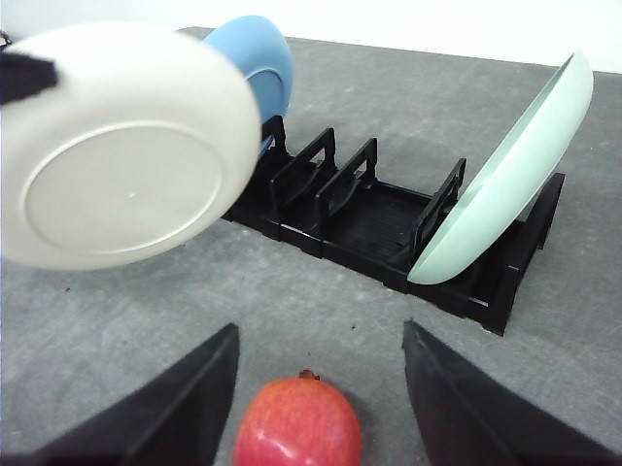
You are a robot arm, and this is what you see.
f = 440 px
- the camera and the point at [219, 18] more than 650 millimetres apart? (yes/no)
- yes
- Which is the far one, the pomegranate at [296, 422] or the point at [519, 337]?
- the point at [519, 337]
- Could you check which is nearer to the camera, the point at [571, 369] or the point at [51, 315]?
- the point at [571, 369]
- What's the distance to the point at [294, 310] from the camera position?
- approx. 391 millimetres
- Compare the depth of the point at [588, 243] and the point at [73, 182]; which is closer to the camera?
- the point at [73, 182]
